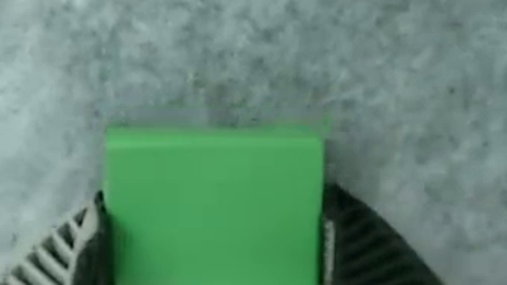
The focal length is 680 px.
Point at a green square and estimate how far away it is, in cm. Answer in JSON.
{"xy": [213, 207], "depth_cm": 11.5}
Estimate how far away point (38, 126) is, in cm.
12.8
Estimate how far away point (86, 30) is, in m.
0.122
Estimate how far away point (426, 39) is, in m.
0.121
